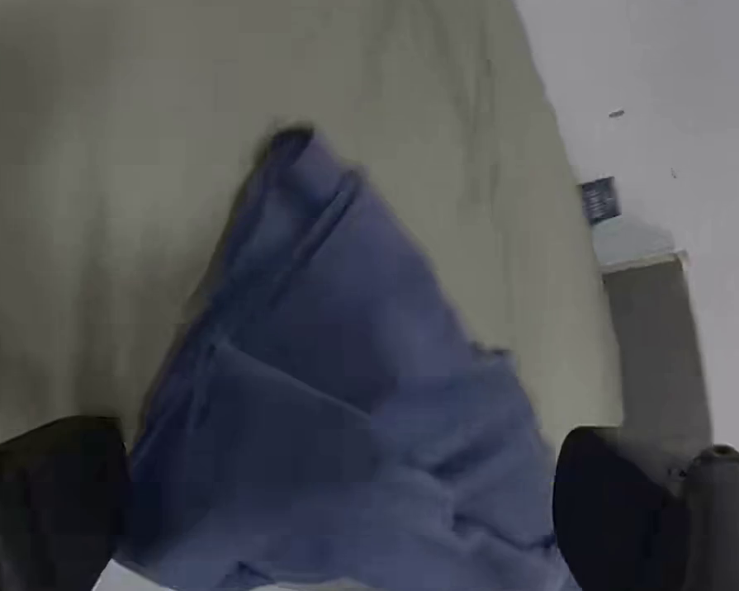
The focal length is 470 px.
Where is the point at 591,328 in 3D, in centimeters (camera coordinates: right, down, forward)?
(46.9, 8.3, 92.9)

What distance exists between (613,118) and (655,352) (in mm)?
707

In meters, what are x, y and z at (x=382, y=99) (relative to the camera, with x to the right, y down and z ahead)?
(0.007, -0.097, 0.217)

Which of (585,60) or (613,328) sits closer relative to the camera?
(585,60)

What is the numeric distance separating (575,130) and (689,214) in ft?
1.81

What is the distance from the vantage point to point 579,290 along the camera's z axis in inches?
32.39

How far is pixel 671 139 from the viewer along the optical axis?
116.5 centimetres

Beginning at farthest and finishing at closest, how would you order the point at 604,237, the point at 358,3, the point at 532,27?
the point at 604,237 → the point at 532,27 → the point at 358,3

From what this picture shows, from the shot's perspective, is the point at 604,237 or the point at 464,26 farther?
the point at 604,237

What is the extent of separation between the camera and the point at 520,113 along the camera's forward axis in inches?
21.97

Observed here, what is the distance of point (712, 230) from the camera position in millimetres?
1378

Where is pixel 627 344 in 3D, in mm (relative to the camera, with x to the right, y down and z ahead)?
(795, 175, 1323)

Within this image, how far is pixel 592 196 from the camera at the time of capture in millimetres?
1406

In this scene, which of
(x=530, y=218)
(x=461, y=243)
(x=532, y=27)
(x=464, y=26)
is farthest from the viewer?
(x=532, y=27)

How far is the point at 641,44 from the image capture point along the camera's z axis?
97.2cm

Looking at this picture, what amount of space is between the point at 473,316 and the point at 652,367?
124.4cm

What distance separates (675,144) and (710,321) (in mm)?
993

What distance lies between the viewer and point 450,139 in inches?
11.69

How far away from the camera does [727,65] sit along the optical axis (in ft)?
3.05

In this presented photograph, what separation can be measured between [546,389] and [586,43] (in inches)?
39.38

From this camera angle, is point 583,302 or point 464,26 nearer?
point 464,26

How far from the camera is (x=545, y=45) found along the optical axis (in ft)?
3.45

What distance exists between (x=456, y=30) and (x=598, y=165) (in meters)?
1.16
